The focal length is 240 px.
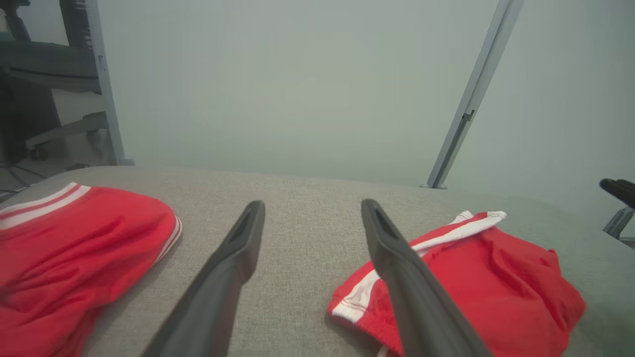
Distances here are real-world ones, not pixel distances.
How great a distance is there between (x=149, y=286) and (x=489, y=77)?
90.0 centimetres

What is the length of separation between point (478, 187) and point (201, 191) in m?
0.916

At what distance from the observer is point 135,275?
0.188 meters

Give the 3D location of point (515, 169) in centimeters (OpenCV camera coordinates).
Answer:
(70.9, -7.1, 85.7)

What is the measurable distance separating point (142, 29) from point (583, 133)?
4.479 ft

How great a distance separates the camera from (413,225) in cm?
34.5

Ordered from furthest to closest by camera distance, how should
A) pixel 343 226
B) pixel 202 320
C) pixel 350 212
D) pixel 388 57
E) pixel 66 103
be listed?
pixel 66 103 > pixel 388 57 > pixel 350 212 > pixel 343 226 > pixel 202 320

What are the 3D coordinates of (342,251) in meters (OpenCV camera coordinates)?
(0.028, 0.070, 0.276)

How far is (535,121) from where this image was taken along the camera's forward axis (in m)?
0.766

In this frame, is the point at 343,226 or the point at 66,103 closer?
the point at 343,226

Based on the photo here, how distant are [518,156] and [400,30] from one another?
0.611 meters

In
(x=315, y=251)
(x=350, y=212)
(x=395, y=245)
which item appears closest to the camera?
(x=395, y=245)

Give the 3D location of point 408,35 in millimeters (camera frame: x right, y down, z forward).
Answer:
(230, -393, 613)

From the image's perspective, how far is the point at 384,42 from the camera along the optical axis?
615 millimetres

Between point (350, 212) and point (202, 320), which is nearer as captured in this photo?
point (202, 320)

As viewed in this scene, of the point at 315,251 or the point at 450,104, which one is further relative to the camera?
the point at 450,104

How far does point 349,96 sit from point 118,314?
650mm

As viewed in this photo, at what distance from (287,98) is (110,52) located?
1.422ft

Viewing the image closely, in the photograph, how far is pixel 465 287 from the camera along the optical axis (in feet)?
0.771

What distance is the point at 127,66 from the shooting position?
577 millimetres

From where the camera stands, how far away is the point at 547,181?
2.947 ft

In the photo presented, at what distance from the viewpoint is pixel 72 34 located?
3.625ft

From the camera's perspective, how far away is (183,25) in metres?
0.549
